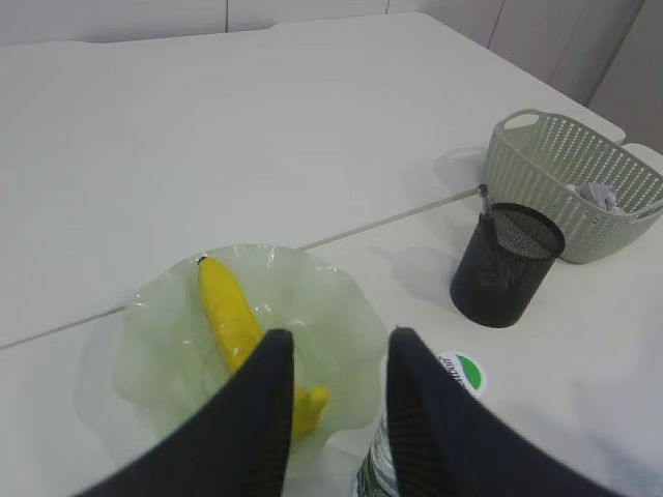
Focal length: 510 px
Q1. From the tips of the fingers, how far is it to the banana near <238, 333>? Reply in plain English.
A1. Straight-line range from the fingertips to the banana near <238, 333>: 32.9 cm.

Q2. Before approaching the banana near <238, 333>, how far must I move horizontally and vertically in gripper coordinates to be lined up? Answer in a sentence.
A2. To line the gripper up with the banana near <238, 333> in its own frame, it should move 8.4 cm to the left and 16.4 cm down.

